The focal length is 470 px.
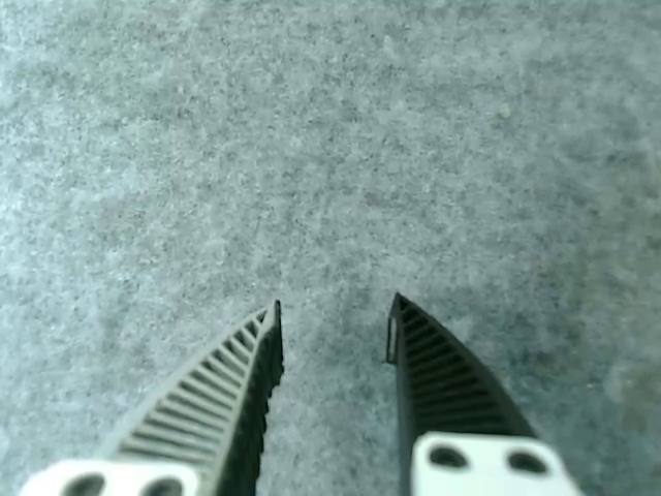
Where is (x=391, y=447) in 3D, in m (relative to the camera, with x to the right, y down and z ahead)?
(0.016, 0.054, 0.129)

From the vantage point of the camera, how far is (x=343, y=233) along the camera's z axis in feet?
0.479

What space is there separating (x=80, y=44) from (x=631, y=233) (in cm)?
19.7

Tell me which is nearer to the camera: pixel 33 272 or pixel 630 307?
pixel 630 307

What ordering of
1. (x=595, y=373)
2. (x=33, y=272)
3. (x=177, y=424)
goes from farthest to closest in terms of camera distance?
(x=33, y=272) → (x=595, y=373) → (x=177, y=424)

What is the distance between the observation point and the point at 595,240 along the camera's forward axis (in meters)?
0.137

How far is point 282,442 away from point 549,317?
0.276 feet

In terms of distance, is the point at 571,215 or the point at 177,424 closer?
the point at 177,424

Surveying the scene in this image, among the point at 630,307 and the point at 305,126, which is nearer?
the point at 630,307

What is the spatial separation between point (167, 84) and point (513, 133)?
11.9cm

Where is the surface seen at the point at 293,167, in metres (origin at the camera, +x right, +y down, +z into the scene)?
(-0.013, -0.028, 0.153)

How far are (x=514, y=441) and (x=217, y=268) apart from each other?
10.2 centimetres

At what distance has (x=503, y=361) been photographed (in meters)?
0.132

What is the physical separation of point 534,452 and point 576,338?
7.0cm

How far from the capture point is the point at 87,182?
0.527 ft

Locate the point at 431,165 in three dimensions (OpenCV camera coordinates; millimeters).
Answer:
(31, -28, 148)

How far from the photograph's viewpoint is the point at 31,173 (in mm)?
163

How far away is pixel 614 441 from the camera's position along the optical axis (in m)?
0.125

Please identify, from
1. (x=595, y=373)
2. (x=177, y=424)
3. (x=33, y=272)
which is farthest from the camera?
(x=33, y=272)

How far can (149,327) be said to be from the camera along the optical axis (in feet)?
0.481

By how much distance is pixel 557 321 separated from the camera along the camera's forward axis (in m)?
0.133

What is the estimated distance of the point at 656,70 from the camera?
14.6 cm

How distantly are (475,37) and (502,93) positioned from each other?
2.2cm
